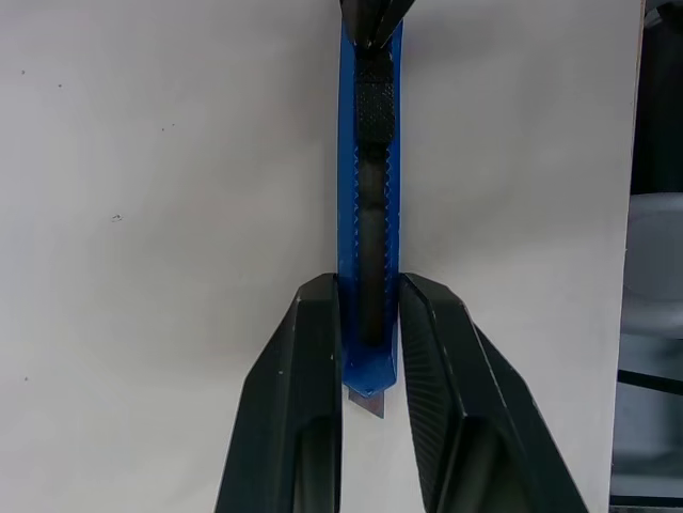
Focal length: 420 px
Question: How far away from the viewer does the dark blue cutter at [368, 193] sit?
Answer: 9.1 cm

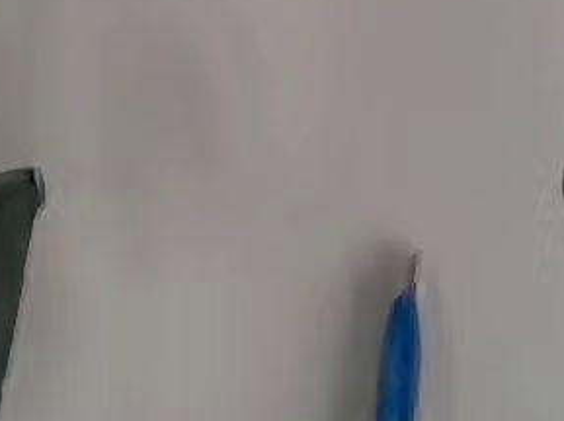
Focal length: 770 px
Question: How far away from the viewer does point [98, 141] sit?
Answer: 20.1 cm

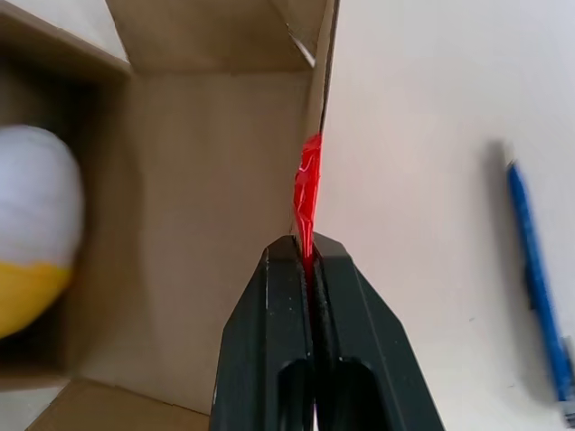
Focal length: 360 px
Question: How far away from the viewer does the blue cutter at [539, 279] sit?
Answer: 17.4 cm

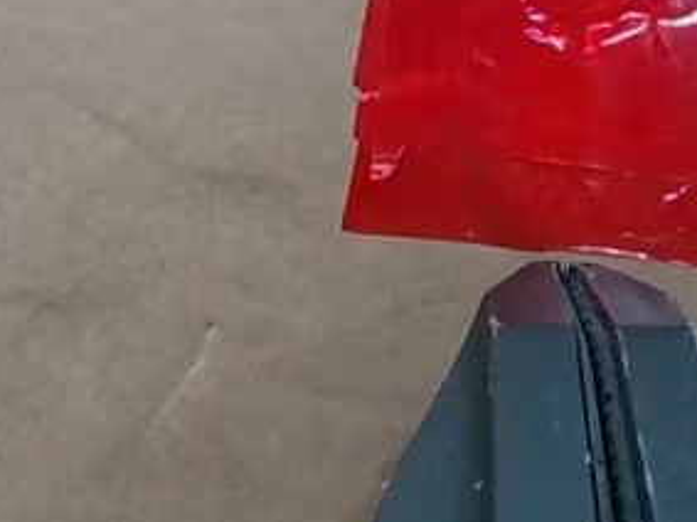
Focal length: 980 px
Question: How far away from the viewer does the tape at [550, 92] sit?
Answer: 11.6 cm

